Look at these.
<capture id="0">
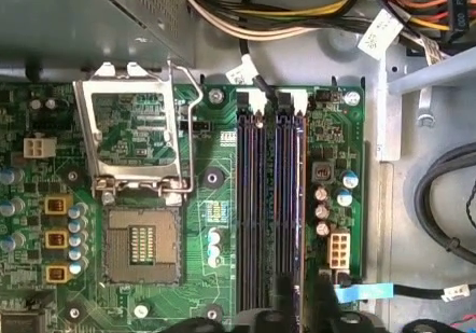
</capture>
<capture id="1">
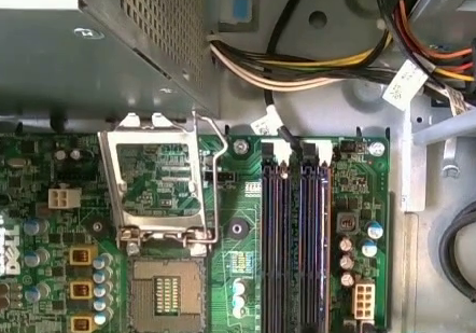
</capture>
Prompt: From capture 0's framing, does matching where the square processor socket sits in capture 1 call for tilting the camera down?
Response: no

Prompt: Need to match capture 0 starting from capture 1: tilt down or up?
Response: down

